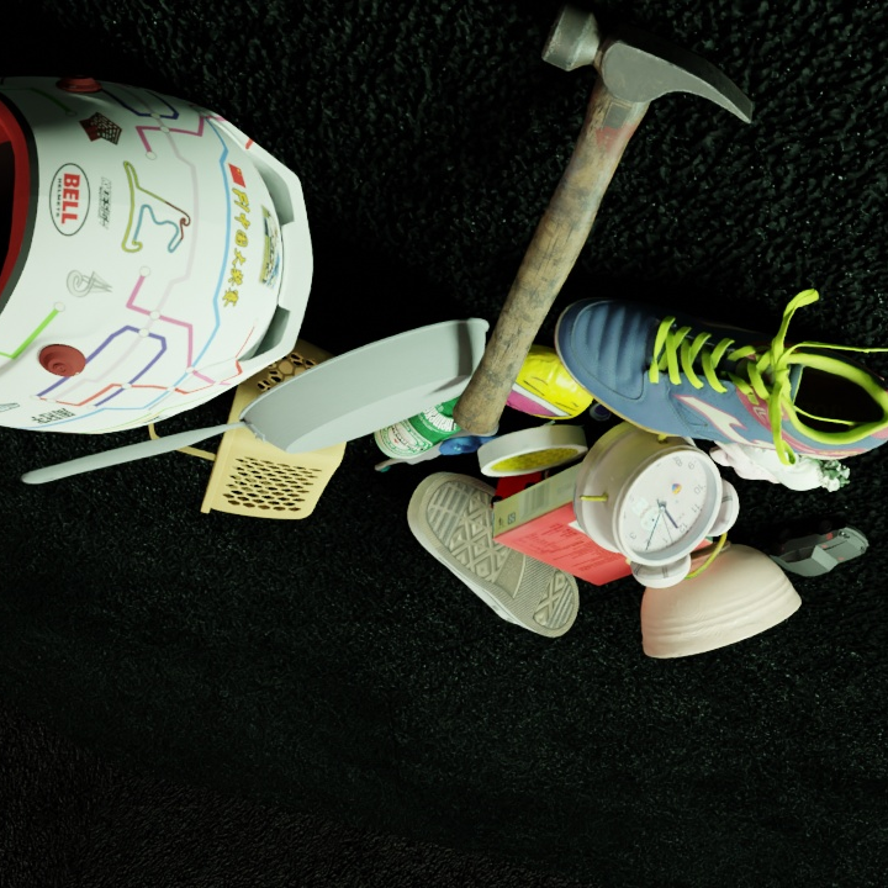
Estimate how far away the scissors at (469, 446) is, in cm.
97.9
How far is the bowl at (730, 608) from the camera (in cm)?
105.2
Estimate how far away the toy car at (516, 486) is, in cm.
105.7
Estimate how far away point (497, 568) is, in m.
1.13
